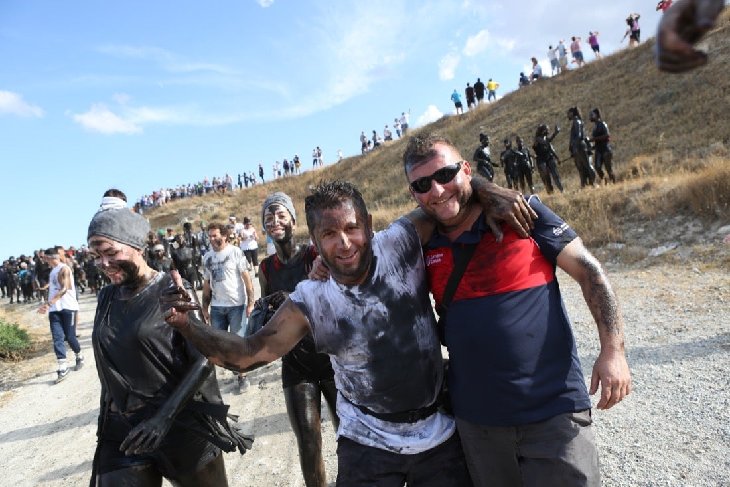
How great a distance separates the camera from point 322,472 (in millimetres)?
3039

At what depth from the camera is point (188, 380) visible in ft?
7.98

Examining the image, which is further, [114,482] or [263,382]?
[263,382]

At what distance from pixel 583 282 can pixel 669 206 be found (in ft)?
30.3

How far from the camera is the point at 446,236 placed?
2252 millimetres

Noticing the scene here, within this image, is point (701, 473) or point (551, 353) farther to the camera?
point (701, 473)

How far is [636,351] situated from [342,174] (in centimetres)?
3620

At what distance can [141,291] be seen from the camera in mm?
2566

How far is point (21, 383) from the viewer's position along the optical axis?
324 inches

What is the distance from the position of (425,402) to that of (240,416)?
3522mm

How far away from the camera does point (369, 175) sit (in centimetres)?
3553

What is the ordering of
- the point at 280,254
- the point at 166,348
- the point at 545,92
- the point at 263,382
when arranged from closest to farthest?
the point at 166,348, the point at 280,254, the point at 263,382, the point at 545,92

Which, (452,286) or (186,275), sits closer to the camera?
(452,286)

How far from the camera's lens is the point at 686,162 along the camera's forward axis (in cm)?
1319

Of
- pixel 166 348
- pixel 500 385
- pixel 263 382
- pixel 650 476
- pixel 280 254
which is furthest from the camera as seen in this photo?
pixel 263 382

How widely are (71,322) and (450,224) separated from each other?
797 cm

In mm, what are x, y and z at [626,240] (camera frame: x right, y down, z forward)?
(5322, -54, 9383)

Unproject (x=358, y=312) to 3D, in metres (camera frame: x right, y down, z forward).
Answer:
(-0.03, 0.32, 2.11)

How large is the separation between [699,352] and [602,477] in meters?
2.33

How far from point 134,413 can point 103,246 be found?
2.92ft

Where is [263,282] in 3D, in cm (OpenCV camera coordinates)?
(-85, 33, 388)

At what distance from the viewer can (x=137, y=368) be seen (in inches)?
95.8

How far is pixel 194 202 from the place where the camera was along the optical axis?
45.5m
